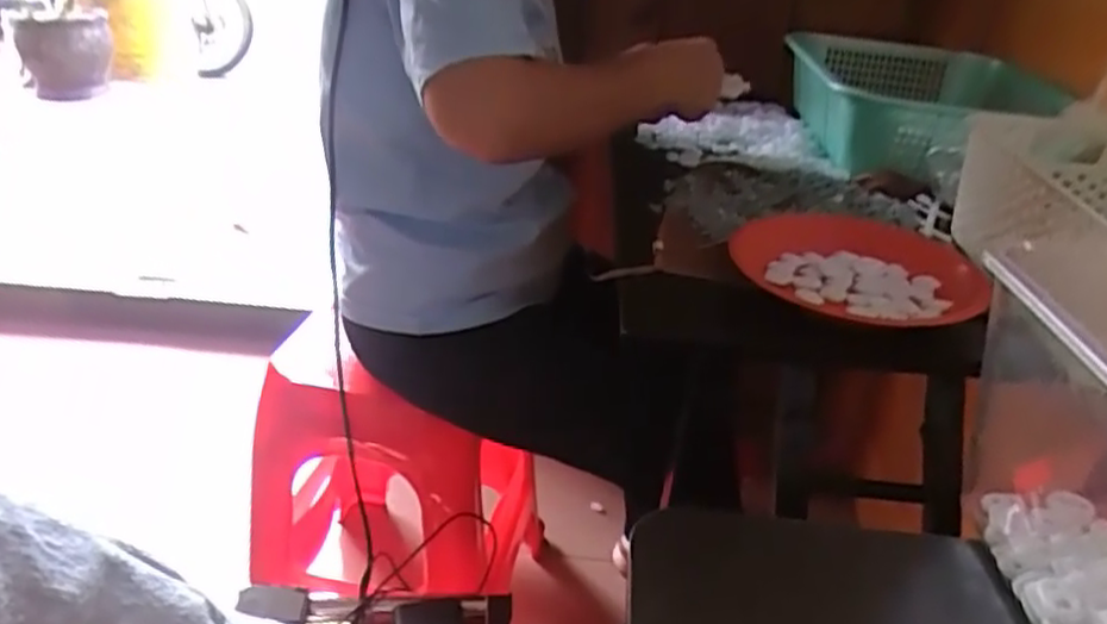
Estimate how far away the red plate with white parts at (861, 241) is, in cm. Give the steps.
Opposite edges: (727, 241), (989, 297)
Actual span ≈ 22.9 cm
Span in the image = √((989 − 727)² + (297 − 241)²) = 268 px
Focal length ≈ 840 px
Distance from the camera = focal length × actual span ÷ span in the image = 840 × 22.9 ÷ 268 = 71.8 cm
